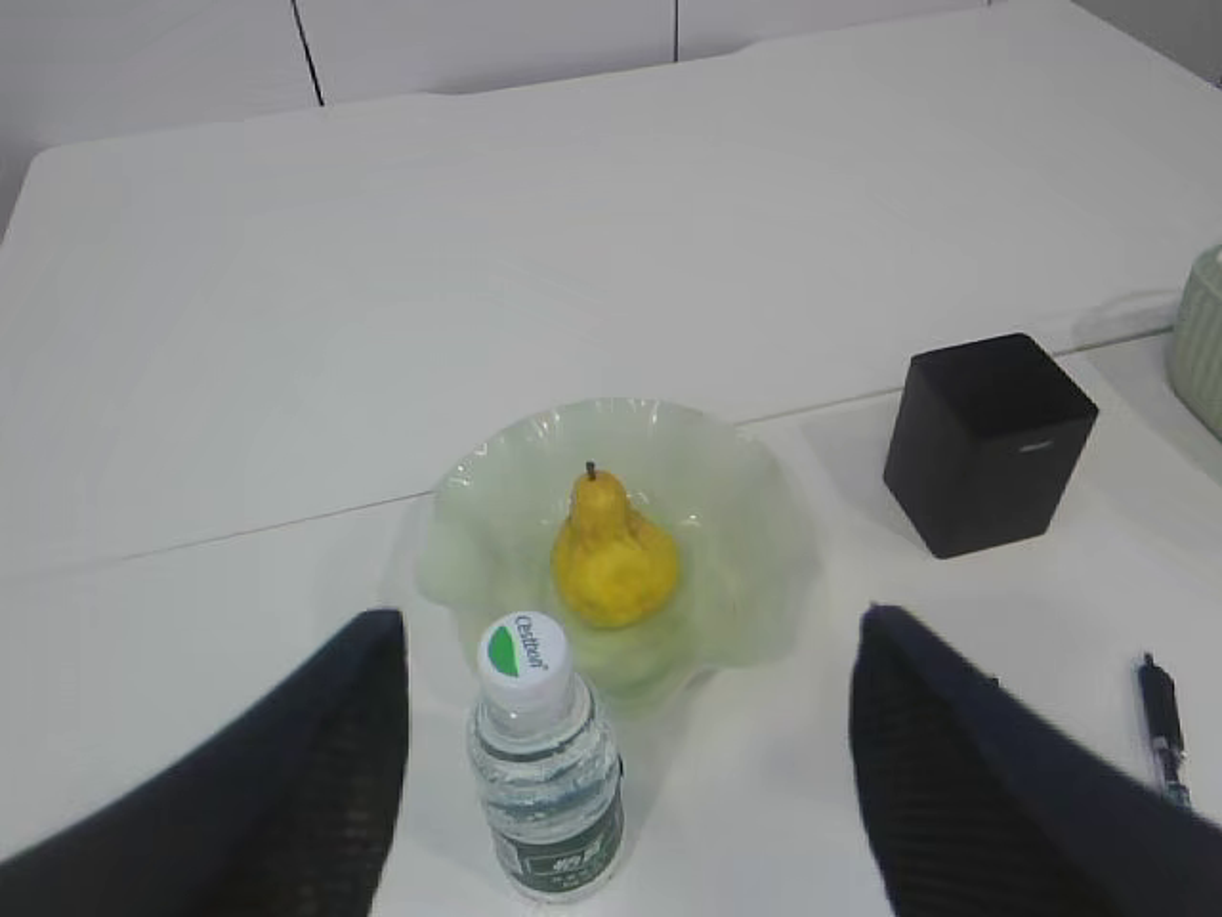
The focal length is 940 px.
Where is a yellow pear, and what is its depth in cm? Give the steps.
Pixel: (613, 558)
Edges: (569, 518), (655, 610)
Span in pixels = sqrt((655 - 569)**2 + (610 - 518)**2) = 126 px
Physical span ~ 6.9 cm
Distance from the camera = focal length * physical span / span in pixels = 940 * 6.9 / 126 = 51.5 cm
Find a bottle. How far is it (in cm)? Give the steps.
Pixel: (541, 744)
Edges: (476, 776), (614, 737)
Span in pixels = sqrt((614 - 476)**2 + (776 - 737)**2) = 143 px
Physical span ~ 5.5 cm
Distance from the camera = focal length * physical span / span in pixels = 940 * 5.5 / 143 = 36.2 cm
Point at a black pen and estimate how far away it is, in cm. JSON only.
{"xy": [1156, 682], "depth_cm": 49.3}
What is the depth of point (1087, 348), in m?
0.70
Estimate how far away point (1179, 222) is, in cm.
80.7
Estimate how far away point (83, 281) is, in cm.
81.1
